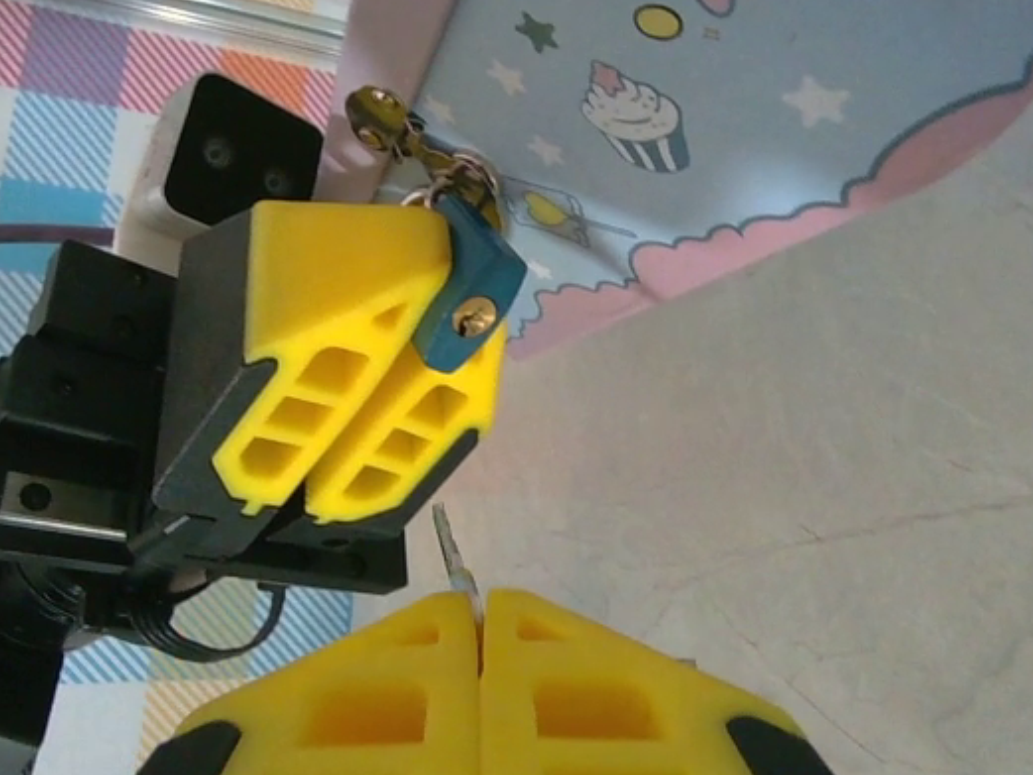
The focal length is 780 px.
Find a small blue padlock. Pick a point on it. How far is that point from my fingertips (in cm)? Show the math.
Where the fingertips would meet: pixel (479, 635), depth ≈ 9.3 cm
Small blue padlock: pixel (472, 300), depth ≈ 13.4 cm
Forward = object depth - fingertip depth = 13.4 - 9.3 = 4.1 cm
Right of the fingertips ≈ 0.0 cm
Down from the fingertips ≈ -4.2 cm
Total distance = √(forward² + right² + down²) = √(4.1² + 0.0² + (-4.2)²) = 5.9 cm
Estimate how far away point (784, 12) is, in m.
0.09
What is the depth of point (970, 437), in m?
0.17
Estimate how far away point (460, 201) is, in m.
0.14
